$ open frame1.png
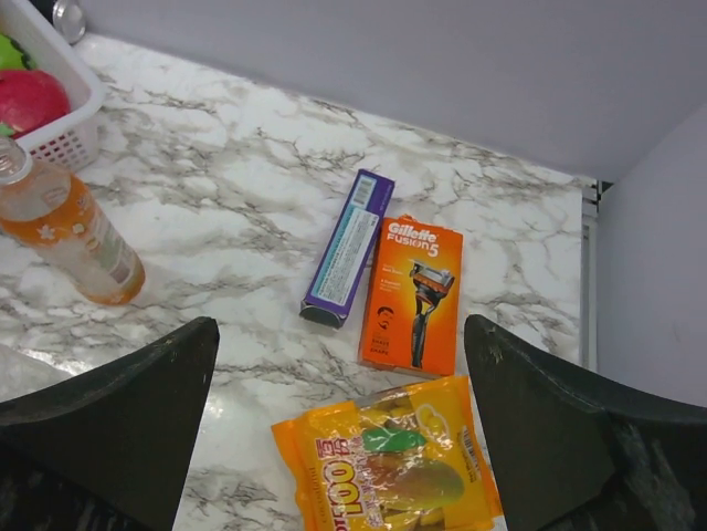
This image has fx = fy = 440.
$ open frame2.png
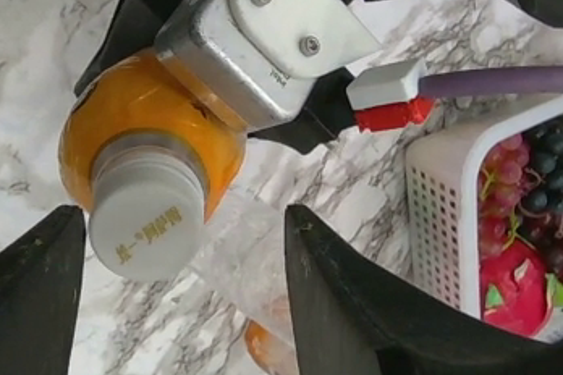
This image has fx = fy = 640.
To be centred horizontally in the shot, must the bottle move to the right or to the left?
right
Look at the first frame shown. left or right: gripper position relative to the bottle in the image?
right
